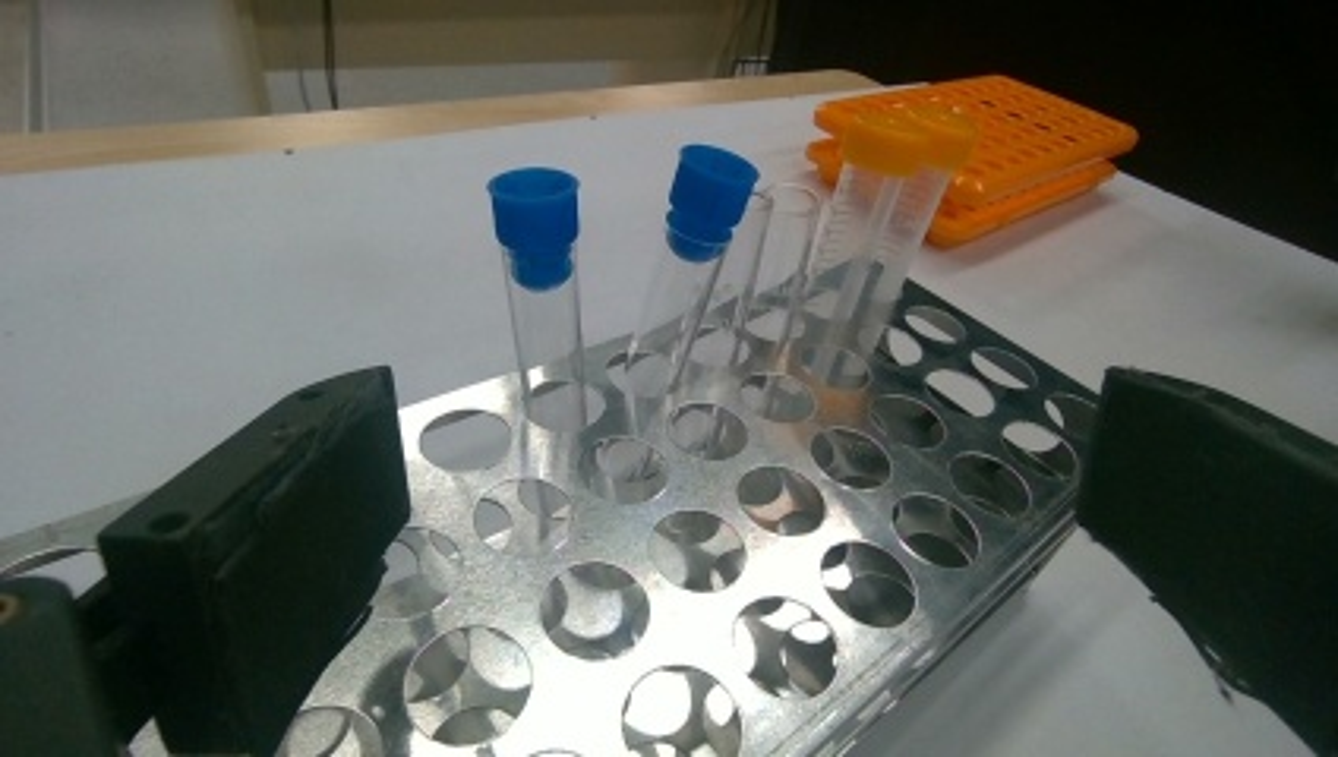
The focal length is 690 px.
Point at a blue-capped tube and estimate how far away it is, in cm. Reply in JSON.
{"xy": [538, 219], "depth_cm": 12.0}
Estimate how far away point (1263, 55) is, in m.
0.923
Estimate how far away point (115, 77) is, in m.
2.017
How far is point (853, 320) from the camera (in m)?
0.201
